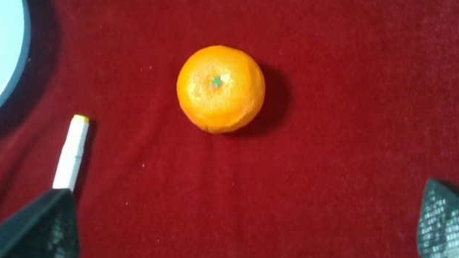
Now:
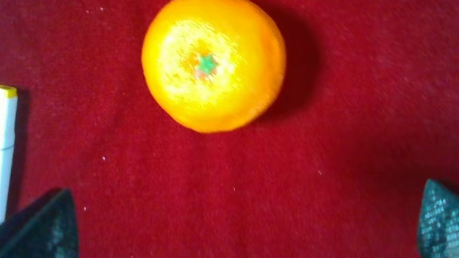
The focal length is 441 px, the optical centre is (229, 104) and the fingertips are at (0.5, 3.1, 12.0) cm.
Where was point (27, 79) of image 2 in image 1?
[97, 113]
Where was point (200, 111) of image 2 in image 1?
[212, 109]
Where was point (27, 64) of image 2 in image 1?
[98, 103]
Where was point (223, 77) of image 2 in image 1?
[226, 88]
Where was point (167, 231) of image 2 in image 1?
[184, 219]
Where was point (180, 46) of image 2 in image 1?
[201, 72]
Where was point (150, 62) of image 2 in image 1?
[183, 83]
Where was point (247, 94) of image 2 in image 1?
[240, 99]
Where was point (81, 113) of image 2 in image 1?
[130, 135]
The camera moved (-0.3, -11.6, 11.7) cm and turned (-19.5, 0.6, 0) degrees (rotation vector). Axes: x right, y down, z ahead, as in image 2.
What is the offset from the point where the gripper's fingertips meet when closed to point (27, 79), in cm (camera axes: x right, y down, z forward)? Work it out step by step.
Match in image 1: (97, 113)
Lens distortion: small
Corrected for the turn = (97, 113) rotated by (19.5, -0.6, 0) degrees = (85, -42)
Disparity in y = -42 - 79 = -121 px
Pixels from centre = -42 - 104 = -146 px
Depth = (focal length * move down - pixels from centre * move ahead) / disparity = (441 * (-11.6) - (-146) * 11.7) / (-121) = (-5115.6 - (-1708.2)) / (-121) = -3407.4 / (-121) = 28.2 cm
Right of the camera = (x - centre x) * depth / focal length = (27 - 229) * 28.2 / 441 = -12.9 cm
Down from the camera = (y - centre y) * depth / focal length = (79 - 104) * 28.2 / 441 = -1.6 cm
Offset = (right, down, depth) - fingertips = (-12.9, -1.6, 28.2) - (0.5, 3.1, 12.0) = (-13.4, -4.7, 16.2) cm
Between the fingers? no
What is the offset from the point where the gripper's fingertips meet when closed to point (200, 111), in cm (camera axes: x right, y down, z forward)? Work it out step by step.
Match in image 1: (212, 109)
Lens distortion: small
Corrected for the turn = (212, 109) rotated by (19.5, -0.6, 0) degrees = (206, -47)
Disparity in y = -47 - 111 = -158 px
Pixels from centre = -47 - 104 = -151 px
Depth = (focal length * move down - pixels from centre * move ahead) / disparity = (441 * (-11.6) - (-151) * 11.7) / (-158) = (-5115.6 - (-1766.7)) / (-158) = -3348.9 / (-158) = 21.2 cm
Right of the camera = (x - centre x) * depth / focal length = (200 - 229) * 21.2 / 441 = -1.4 cm
Down from the camera = (y - centre y) * depth / focal length = (111 - 104) * 21.2 / 441 = 0.3 cm
Offset = (right, down, depth) - fingertips = (-1.4, 0.3, 21.2) - (0.5, 3.1, 12.0) = (-1.9, -2.8, 9.2) cm
Between the fingers? no
